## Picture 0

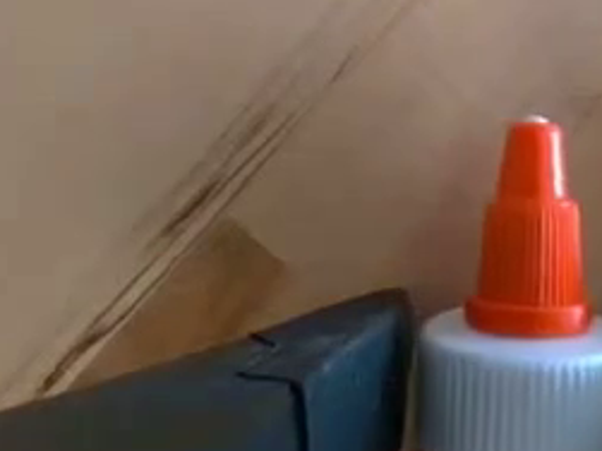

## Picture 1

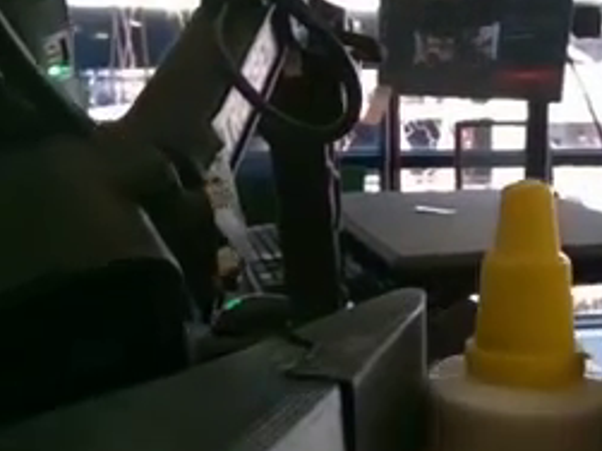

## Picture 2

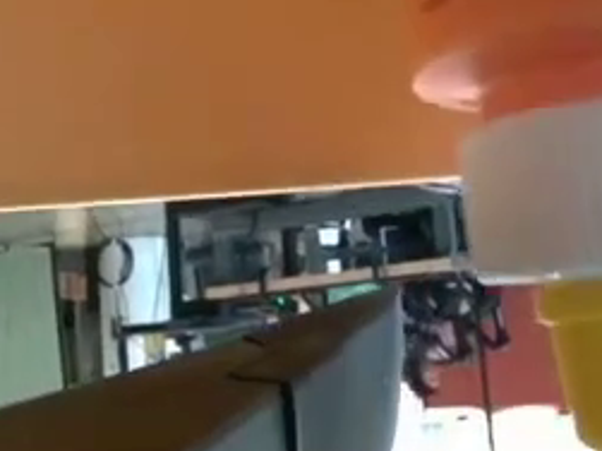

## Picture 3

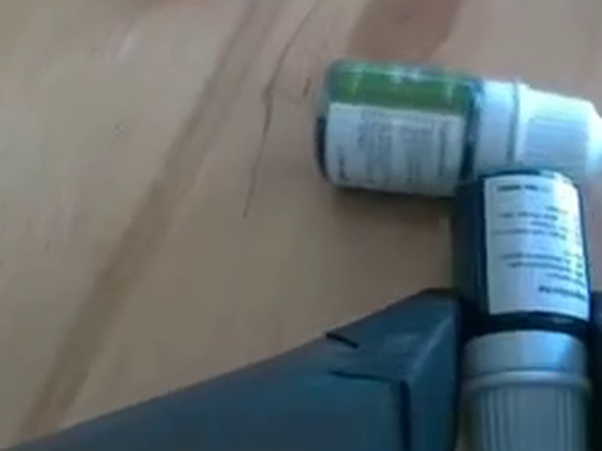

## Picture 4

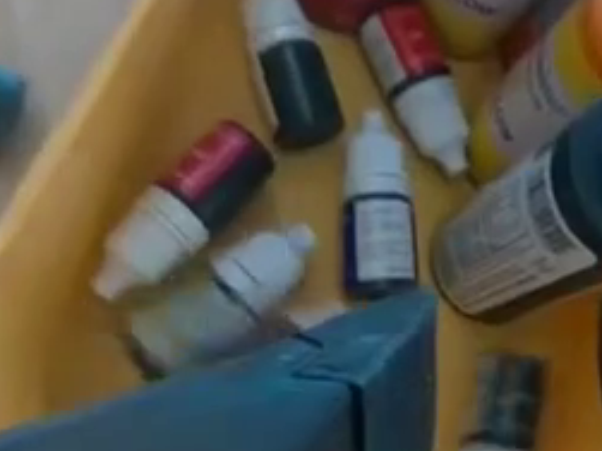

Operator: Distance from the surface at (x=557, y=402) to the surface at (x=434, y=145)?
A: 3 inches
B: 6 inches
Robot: A
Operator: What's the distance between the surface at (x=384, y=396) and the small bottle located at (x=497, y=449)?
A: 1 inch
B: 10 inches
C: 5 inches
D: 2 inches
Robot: C
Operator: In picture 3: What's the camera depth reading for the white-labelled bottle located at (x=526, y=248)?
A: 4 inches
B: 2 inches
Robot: A
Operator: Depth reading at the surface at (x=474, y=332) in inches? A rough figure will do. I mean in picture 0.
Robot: 3 inches.
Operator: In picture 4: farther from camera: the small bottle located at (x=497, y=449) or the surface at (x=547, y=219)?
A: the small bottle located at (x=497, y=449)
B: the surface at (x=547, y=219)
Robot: A
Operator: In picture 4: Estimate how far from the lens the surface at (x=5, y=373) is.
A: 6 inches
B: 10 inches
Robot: A
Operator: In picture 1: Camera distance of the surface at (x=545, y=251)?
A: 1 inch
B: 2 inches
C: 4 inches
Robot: C
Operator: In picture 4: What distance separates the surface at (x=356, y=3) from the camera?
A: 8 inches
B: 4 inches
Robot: A
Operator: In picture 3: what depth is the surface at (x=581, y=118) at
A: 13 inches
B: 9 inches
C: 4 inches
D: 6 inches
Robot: C
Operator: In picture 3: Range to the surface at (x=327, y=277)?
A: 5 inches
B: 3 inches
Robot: A
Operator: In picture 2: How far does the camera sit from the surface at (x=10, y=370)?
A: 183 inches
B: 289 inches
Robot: A
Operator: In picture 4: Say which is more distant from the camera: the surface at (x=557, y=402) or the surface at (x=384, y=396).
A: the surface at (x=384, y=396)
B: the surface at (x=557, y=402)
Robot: B
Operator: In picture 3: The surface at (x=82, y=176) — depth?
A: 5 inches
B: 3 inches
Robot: A
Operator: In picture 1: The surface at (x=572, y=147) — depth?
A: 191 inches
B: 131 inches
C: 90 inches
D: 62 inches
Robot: B
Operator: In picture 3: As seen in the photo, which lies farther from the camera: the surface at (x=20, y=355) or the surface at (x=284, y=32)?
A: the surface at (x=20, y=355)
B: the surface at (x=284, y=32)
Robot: B
